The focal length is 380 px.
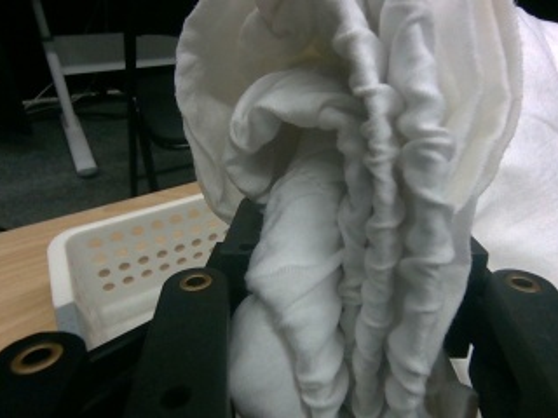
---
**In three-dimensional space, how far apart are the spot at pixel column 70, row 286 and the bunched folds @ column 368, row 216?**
About 22.3 cm

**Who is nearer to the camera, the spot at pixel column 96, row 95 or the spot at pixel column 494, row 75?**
The spot at pixel column 494, row 75

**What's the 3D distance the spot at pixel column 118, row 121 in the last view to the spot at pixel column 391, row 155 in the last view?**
About 197.8 cm

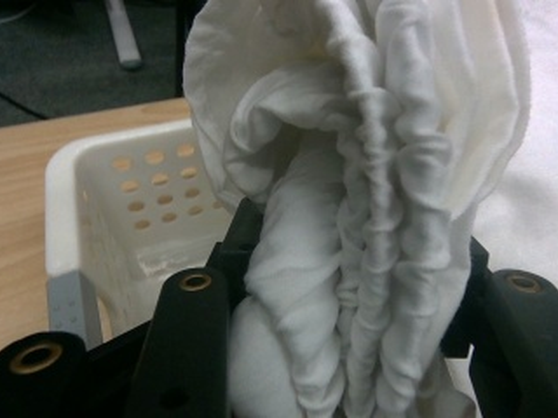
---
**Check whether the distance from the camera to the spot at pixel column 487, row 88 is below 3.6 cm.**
Nope

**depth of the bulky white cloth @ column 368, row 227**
About 6.5 cm

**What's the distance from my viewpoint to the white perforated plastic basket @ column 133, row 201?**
About 20.0 cm

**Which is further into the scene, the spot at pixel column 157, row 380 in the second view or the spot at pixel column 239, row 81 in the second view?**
The spot at pixel column 239, row 81 in the second view

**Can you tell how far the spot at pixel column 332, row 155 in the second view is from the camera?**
About 8.3 cm

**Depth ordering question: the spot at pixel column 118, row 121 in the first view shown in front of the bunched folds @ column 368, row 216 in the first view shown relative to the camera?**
Nope

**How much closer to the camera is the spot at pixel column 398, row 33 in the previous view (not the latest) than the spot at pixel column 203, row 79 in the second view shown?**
3.6 cm

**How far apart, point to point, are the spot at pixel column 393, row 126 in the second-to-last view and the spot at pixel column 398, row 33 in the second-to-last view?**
About 1.5 cm

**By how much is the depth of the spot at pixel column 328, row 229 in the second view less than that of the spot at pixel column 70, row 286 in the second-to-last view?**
15.8 cm

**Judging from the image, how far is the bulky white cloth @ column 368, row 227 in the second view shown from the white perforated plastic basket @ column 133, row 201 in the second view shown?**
About 16.3 cm

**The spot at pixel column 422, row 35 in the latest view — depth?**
About 5.8 cm

